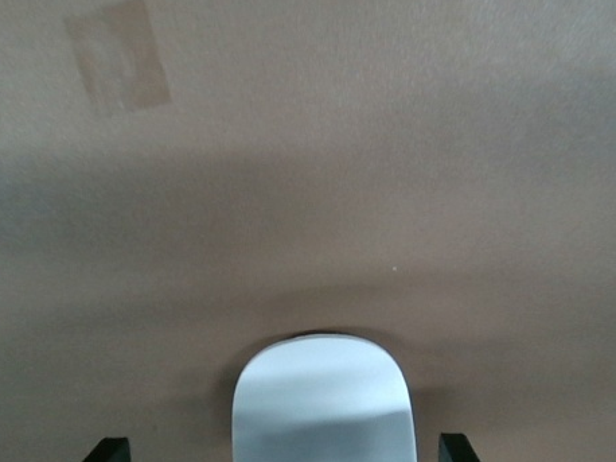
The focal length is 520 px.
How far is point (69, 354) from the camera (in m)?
0.168
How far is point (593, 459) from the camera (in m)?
0.188
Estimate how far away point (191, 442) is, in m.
0.178
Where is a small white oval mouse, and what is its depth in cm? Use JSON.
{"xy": [323, 430], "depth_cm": 16.6}
